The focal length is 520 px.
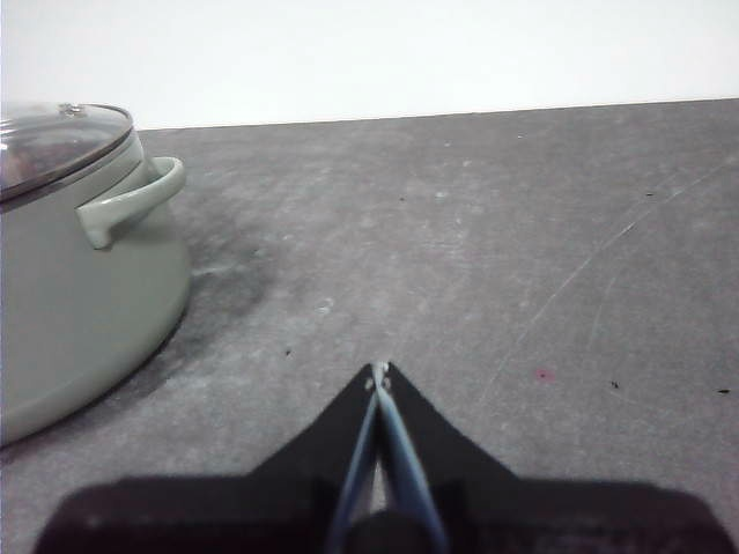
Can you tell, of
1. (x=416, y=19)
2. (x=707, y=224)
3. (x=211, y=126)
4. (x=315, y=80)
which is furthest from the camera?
(x=211, y=126)

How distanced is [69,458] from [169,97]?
0.694 meters

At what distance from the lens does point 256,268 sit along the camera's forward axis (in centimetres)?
44.1

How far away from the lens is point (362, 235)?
1.538 ft

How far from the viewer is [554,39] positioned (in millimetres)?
666

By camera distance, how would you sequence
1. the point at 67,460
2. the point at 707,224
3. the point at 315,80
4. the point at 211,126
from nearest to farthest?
the point at 67,460 → the point at 707,224 → the point at 315,80 → the point at 211,126

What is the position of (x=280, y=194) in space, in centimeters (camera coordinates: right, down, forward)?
(-9.8, -9.0, 57.4)

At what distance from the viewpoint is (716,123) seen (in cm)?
58.7

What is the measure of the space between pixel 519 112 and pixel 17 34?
797mm

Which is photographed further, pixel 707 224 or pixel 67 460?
pixel 707 224

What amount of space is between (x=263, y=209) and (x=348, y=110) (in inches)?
12.30

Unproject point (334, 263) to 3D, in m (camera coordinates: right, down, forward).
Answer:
(-0.029, -0.012, 0.432)

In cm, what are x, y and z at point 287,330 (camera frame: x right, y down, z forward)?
(-5.7, 3.7, 36.2)

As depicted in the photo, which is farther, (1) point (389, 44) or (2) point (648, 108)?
(1) point (389, 44)

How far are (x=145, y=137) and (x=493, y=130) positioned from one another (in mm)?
550

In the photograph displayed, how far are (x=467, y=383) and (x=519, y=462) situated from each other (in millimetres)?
57

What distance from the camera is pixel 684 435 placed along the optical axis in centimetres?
24.9

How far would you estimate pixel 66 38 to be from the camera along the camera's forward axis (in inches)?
32.57

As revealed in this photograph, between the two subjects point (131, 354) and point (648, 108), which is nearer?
point (131, 354)

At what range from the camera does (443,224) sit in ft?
1.521

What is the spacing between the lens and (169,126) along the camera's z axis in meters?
0.873

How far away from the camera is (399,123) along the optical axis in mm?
744

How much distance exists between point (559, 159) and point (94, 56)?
72.9cm
